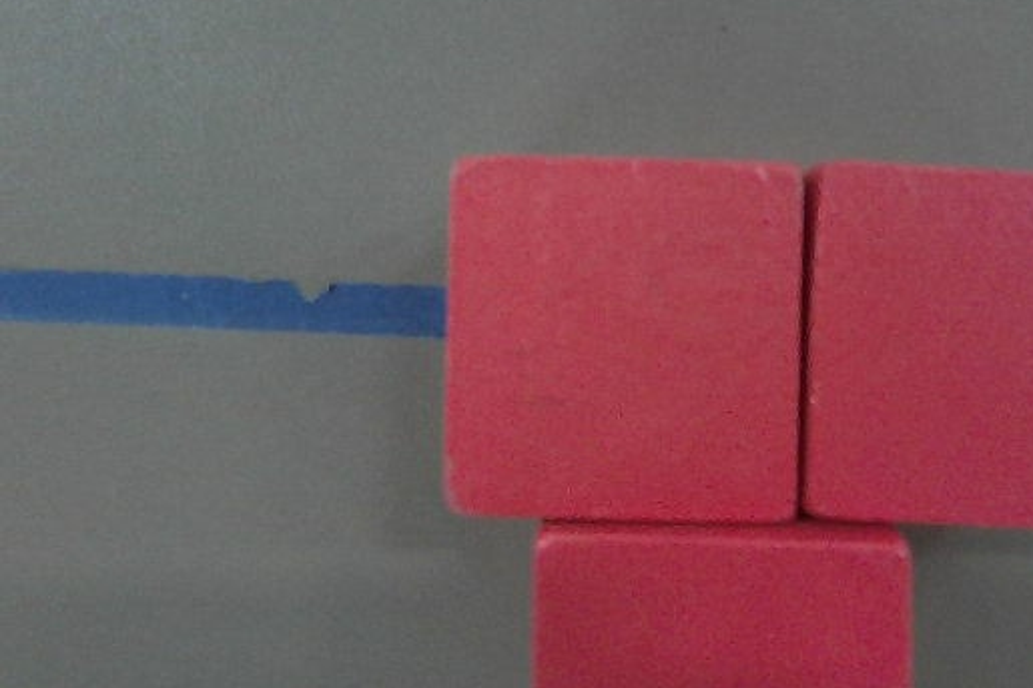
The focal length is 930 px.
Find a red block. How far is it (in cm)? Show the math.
Pixel: (987, 303)
Edge pixels: (979, 524), (989, 171)
Span in the image = sqrt((989 - 979)^2 + (524 - 171)^2) = 353 px
Actual span ≈ 5.0 cm
Depth = focal length * actual span / span in the image = 930 * 5.0 / 353 = 13.2 cm
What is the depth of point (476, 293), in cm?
13.1
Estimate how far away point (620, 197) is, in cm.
13.2
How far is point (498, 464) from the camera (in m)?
0.131
